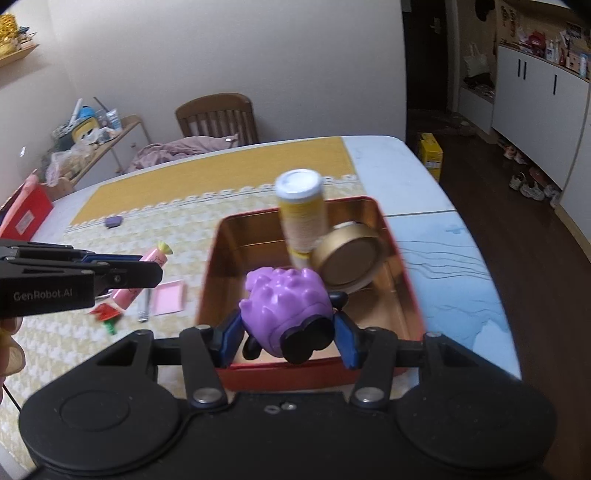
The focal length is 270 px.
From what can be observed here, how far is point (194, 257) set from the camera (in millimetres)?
373

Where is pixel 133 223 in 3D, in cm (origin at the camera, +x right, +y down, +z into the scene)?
(-29.9, -5.5, 46.8)

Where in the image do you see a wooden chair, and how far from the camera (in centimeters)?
(218, 118), 112.5 centimeters

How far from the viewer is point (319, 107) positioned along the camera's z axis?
1.14m

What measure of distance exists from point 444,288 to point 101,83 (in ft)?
5.17

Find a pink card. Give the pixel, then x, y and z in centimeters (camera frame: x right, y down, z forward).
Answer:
(168, 297), at (-15.4, 5.8, 32.5)

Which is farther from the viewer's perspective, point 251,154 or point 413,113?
point 413,113

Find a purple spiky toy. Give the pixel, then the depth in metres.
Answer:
(284, 299), 0.124 metres

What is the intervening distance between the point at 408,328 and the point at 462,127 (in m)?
2.67

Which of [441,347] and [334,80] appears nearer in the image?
[441,347]

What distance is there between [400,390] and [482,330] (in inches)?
4.44

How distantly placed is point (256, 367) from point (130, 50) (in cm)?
141.6

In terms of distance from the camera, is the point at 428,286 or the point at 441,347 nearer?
the point at 441,347

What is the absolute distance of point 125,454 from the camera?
3.3cm

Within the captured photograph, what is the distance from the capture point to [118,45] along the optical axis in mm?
821

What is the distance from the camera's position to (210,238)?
1.291 ft

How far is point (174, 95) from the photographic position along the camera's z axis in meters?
1.06

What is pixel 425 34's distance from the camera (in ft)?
6.02

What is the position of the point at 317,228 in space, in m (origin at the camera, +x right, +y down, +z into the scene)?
(0.027, -0.023, 0.264)

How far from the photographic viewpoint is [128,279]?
15.0 cm
